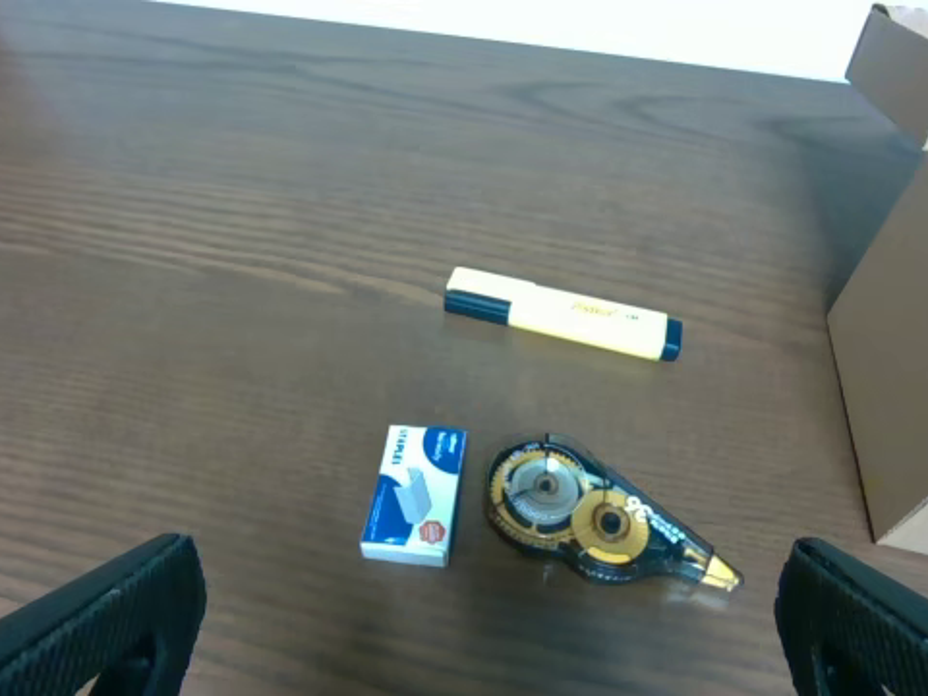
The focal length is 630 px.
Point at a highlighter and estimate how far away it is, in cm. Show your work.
Location: (495, 298)
Endpoints: (446, 286), (680, 341)
Apparent size = √((680 - 446)² + (341 - 286)²) = 240 px
Real size ≈ 11.6 cm
Depth = focal length × real size / apparent size = 630 × 11.6 / 240 = 30.4 cm
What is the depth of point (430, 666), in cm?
20.5
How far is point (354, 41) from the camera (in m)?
0.54
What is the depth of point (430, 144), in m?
0.43
